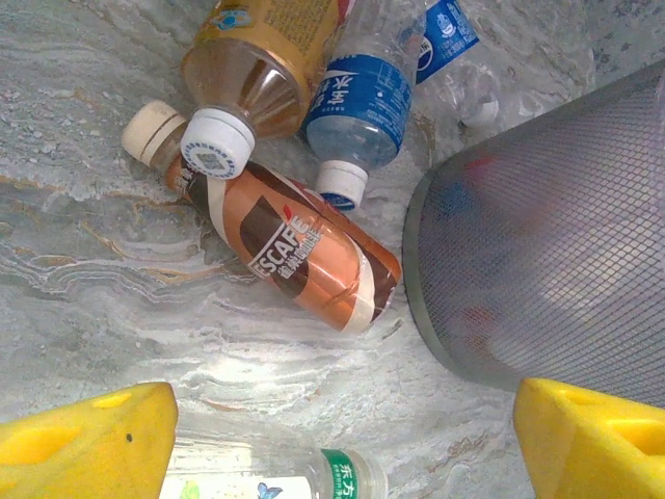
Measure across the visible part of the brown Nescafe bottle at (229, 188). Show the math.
Physical span: about 16.0 cm
Opposite edges: (136, 115), (382, 310)
Span in the image = sqrt((382 - 136)^2 + (310 - 115)^2) = 314 px
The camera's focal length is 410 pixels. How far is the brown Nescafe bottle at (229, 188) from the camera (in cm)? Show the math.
Depth = focal length * physical span / span in the image = 410 * 16.0 / 314 = 20.9 cm
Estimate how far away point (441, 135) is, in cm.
37.1
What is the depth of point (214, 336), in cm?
23.4
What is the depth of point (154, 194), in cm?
22.4
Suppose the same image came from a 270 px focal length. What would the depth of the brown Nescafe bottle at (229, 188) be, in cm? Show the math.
Depth = focal length * physical span / span in the image = 270 * 16.0 / 314 = 13.8 cm
